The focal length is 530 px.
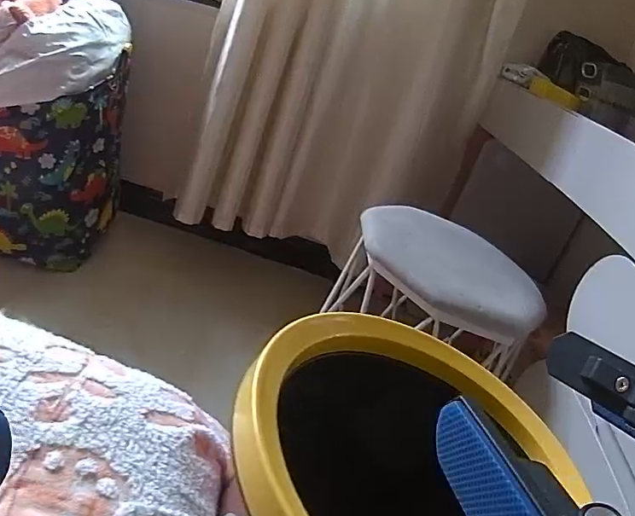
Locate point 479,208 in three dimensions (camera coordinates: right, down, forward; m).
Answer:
(0.444, -0.133, 1.384)

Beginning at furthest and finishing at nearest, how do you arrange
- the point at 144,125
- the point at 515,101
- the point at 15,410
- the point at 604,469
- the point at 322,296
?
1. the point at 322,296
2. the point at 144,125
3. the point at 515,101
4. the point at 604,469
5. the point at 15,410

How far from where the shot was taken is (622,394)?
153 millimetres

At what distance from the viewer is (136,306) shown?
3.670 feet

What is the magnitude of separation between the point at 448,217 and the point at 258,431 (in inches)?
49.29

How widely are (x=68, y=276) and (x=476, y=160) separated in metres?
1.056

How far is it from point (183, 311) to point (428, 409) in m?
0.872

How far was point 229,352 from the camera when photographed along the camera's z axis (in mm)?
1124

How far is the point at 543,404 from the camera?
0.741 m

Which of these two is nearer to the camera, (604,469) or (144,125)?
(604,469)

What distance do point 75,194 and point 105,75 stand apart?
0.264m

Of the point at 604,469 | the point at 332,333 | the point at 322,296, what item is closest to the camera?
the point at 332,333

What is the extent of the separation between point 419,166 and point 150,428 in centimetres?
111.9

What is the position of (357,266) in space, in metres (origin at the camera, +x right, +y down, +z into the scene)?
(0.070, 0.014, 0.921)

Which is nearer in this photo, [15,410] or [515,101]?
[15,410]

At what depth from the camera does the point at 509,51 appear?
4.034 ft

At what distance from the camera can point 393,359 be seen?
38.4 centimetres

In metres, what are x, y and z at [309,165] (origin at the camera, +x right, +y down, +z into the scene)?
(-0.017, -0.230, 1.293)

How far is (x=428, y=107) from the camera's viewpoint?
1.184 m

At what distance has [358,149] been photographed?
1288 millimetres

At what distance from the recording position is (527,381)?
31.63 inches

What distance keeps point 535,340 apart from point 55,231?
986 mm
